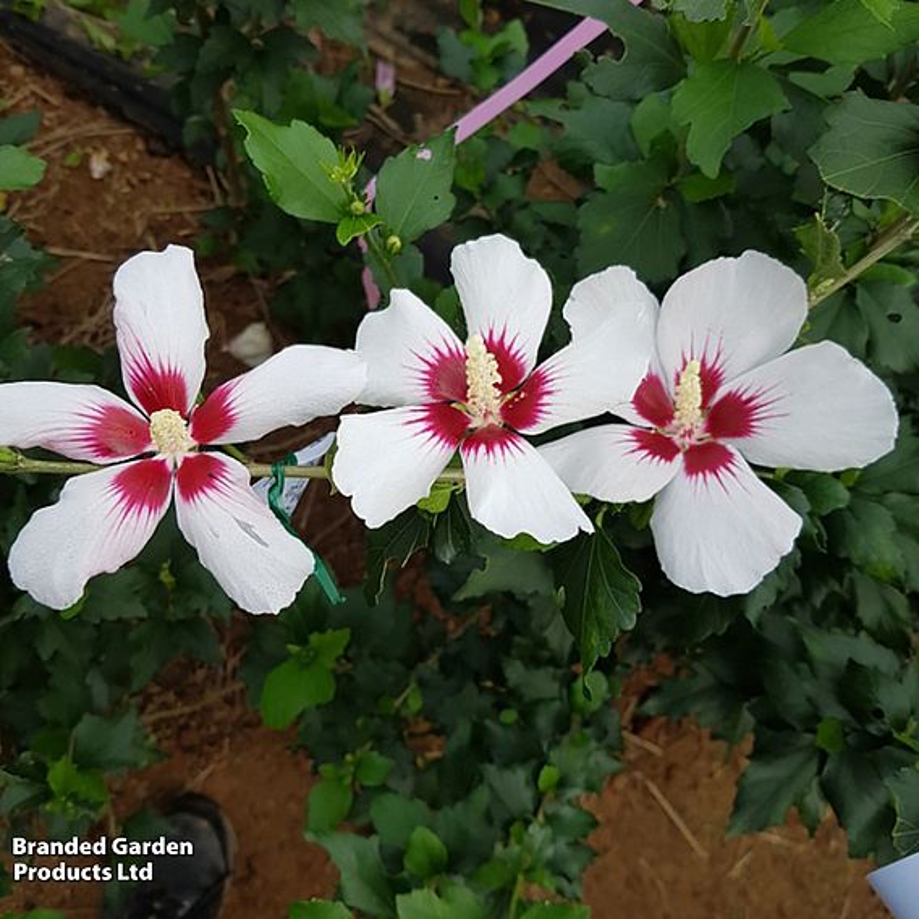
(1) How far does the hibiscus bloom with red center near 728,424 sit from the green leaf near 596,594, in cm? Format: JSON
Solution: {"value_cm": 6.8}
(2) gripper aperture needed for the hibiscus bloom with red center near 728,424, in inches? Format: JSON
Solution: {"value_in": 3.8}
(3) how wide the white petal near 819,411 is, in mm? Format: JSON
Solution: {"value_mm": 38}
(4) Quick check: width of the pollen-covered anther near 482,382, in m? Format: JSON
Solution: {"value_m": 0.010}
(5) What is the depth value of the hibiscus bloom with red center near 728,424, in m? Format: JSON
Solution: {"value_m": 0.494}
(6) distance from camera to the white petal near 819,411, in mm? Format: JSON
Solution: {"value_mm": 476}
